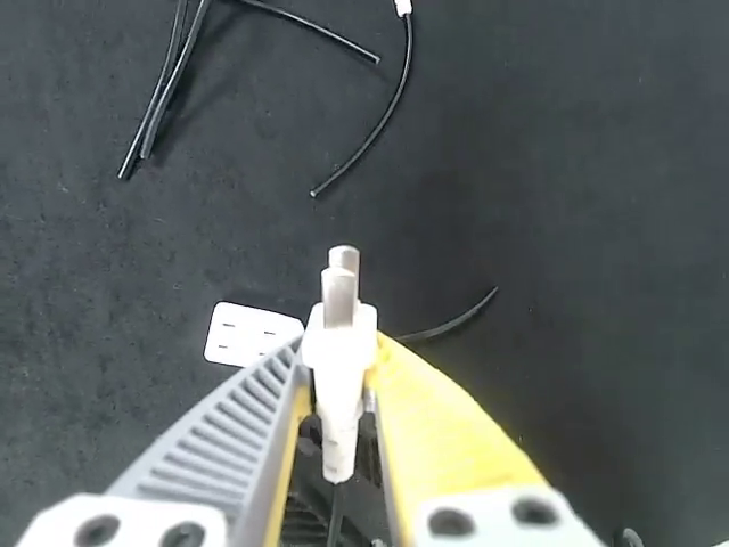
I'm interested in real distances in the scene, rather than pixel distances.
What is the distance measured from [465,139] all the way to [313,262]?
0.127 metres

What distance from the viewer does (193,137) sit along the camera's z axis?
0.965 feet

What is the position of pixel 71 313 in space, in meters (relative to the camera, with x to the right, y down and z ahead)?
(-0.150, 0.024, 0.277)

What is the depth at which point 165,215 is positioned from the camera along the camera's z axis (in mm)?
290

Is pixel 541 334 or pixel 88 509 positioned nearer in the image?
pixel 88 509

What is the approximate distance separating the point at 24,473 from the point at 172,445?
0.241m

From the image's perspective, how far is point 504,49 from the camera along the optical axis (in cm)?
34.2

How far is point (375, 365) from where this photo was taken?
0.399ft

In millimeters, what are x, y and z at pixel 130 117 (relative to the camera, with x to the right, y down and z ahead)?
(-122, -83, 287)

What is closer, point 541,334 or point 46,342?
point 46,342

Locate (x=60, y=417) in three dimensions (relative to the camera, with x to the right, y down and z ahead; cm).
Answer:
(-15.4, 7.9, 27.5)

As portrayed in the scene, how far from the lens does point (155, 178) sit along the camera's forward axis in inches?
11.37

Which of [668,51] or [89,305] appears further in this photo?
[668,51]

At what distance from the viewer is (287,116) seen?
1.007ft

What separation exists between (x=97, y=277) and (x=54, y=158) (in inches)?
2.63

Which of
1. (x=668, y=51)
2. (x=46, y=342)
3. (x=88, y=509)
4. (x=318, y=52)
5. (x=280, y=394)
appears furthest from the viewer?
(x=668, y=51)

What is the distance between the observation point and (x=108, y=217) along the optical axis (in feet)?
0.928

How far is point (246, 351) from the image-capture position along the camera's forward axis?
279mm

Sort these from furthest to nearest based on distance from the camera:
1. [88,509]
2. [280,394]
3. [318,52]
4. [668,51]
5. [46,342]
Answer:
[668,51] → [318,52] → [46,342] → [280,394] → [88,509]

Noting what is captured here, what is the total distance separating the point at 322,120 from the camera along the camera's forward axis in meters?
0.312

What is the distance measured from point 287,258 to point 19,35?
0.184 meters

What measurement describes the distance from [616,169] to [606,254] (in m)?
0.060

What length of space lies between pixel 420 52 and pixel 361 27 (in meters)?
0.040
